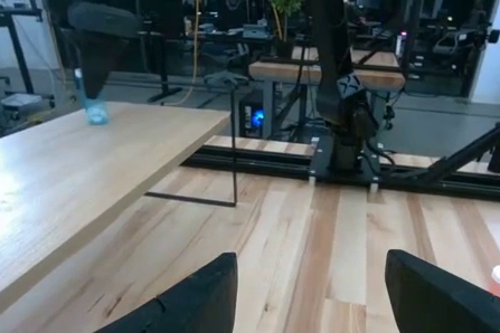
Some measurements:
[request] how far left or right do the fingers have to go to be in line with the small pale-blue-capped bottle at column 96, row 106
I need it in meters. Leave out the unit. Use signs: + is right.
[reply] -0.222
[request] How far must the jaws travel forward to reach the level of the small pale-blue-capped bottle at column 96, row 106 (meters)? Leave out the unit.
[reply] 0.337
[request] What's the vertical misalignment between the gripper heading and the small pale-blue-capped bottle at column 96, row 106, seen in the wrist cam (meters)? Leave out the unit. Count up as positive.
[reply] 0.020
